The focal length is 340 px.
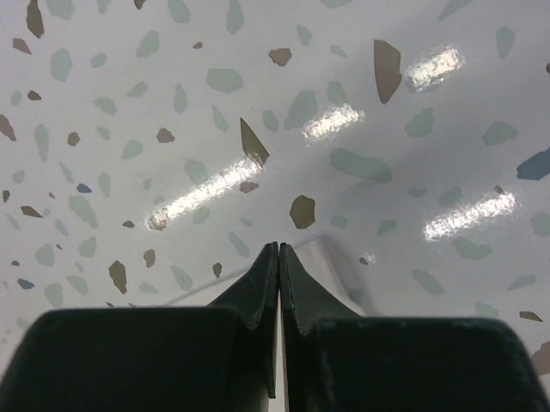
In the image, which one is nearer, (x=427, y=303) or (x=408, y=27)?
(x=408, y=27)

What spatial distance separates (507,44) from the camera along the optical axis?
0.139 meters

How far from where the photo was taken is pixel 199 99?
7.11 inches

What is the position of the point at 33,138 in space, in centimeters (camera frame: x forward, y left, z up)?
(21.7, 16.1, 4.7)

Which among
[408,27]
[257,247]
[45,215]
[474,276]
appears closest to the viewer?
[408,27]

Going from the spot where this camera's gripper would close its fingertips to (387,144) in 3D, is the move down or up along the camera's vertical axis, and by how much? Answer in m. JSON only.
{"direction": "up", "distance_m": 0.050}

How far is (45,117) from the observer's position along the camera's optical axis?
210mm

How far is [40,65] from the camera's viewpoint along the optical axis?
0.199 m

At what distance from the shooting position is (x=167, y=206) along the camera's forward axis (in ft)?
0.674

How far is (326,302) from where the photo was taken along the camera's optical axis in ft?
0.271

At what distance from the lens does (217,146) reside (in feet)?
0.609

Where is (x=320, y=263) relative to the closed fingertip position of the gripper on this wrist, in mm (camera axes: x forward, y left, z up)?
(40, -23, -12)

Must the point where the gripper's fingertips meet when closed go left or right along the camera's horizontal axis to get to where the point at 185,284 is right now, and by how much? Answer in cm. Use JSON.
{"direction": "left", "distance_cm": 6.1}

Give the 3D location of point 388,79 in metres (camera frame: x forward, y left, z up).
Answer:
(0.155, -0.049, 0.061)

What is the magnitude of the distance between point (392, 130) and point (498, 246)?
0.253 ft

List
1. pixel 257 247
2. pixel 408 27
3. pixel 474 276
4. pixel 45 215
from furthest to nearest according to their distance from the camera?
pixel 45 215 → pixel 257 247 → pixel 474 276 → pixel 408 27

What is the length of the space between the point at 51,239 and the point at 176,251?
0.101 m

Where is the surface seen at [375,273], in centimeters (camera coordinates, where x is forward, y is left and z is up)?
(18.4, -5.1, -3.4)

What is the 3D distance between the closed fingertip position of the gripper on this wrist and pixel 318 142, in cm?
6.1

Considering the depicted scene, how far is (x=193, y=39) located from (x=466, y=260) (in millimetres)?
179

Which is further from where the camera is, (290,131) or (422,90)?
(290,131)

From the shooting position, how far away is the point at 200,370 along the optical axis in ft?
0.101

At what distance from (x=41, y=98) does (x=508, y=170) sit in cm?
26.2

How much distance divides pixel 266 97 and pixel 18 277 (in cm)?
24.3

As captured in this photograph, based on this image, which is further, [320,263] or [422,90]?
[320,263]

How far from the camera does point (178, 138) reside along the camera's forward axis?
0.624 feet

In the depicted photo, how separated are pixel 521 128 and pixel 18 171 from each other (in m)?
0.297
